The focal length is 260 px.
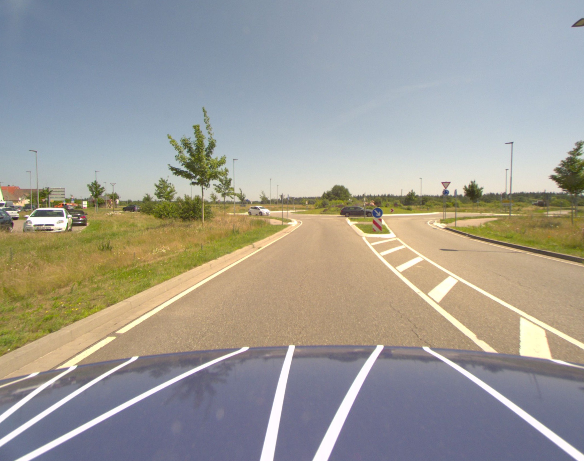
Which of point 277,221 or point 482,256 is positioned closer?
point 482,256

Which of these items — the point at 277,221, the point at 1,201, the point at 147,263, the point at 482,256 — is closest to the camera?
the point at 147,263

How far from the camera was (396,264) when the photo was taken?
7.86 metres

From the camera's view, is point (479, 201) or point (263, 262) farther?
point (479, 201)

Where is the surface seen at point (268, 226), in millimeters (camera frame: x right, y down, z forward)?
(-1987, -394, 21655)

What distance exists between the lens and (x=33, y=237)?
11231 millimetres

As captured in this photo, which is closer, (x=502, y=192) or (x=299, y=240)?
(x=299, y=240)

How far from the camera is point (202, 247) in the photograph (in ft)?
35.0

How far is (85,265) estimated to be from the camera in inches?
275

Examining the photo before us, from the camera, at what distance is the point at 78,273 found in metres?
5.84

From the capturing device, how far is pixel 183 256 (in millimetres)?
8864

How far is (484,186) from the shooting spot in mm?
56042

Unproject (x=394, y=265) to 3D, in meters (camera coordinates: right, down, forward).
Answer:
(3.00, 1.01, 7.77)

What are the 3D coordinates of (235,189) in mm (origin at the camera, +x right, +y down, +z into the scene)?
(-6939, -5022, 31608)

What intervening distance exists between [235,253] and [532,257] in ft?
35.2

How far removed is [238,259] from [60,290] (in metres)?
4.90

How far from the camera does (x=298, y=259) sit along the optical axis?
9.02m

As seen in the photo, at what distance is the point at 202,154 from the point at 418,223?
67.0 ft

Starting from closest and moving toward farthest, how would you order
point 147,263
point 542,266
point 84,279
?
1. point 84,279
2. point 147,263
3. point 542,266

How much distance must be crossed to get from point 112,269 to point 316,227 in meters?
16.4

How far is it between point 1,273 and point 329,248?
963 cm

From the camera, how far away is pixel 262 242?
1283cm

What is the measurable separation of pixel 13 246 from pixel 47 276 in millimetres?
6836
